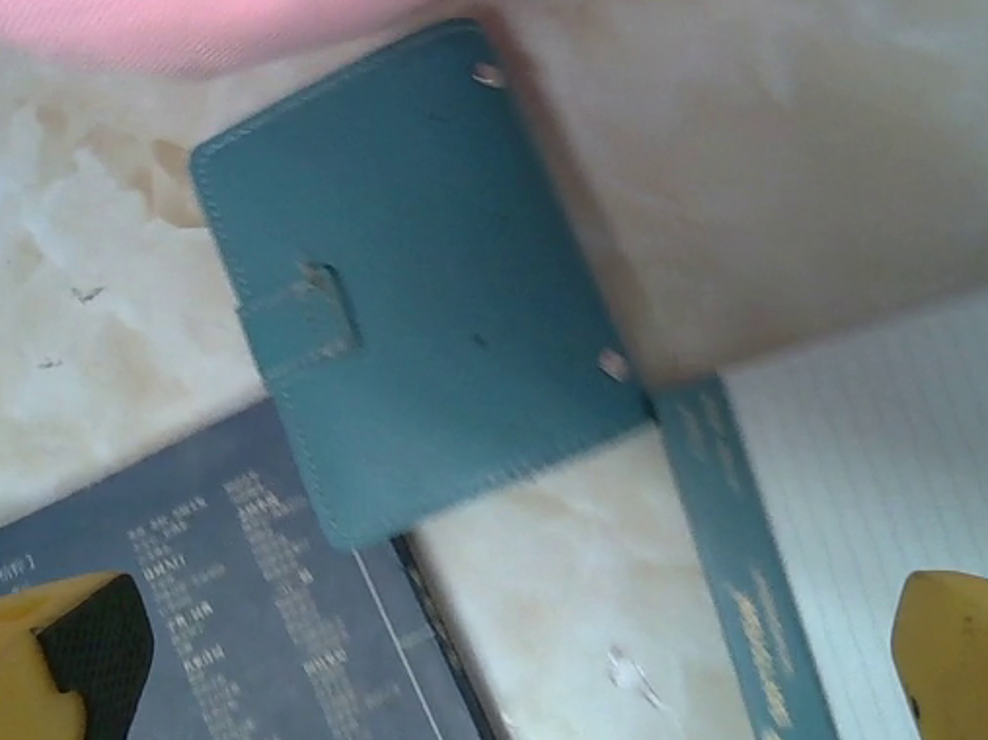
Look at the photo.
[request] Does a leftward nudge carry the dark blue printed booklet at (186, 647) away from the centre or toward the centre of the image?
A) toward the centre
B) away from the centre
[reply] B)
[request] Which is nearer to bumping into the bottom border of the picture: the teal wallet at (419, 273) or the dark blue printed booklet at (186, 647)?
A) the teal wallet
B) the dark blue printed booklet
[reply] B)
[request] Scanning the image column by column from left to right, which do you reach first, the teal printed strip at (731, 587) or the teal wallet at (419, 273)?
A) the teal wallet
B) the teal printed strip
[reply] A)
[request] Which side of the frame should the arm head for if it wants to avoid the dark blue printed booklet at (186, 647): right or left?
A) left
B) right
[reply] B)
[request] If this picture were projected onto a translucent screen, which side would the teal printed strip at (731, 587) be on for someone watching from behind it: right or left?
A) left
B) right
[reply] A)
